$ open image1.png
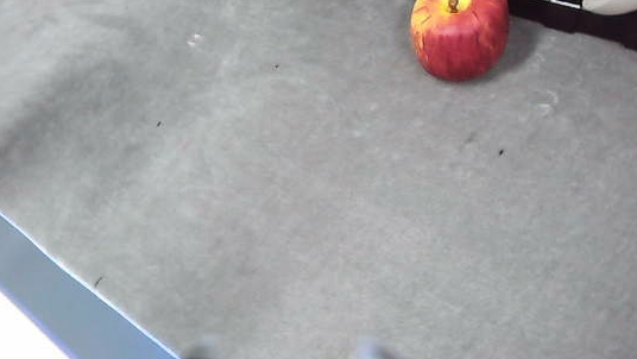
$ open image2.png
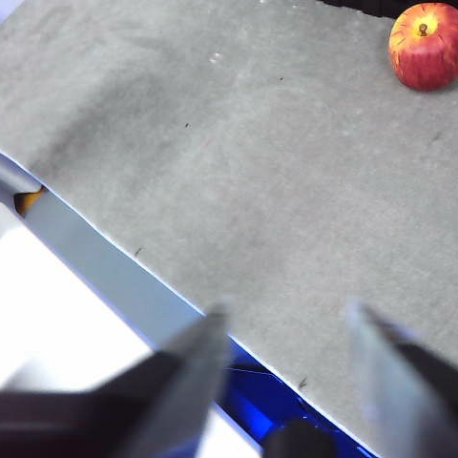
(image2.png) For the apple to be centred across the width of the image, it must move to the left.
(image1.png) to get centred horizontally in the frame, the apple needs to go left.
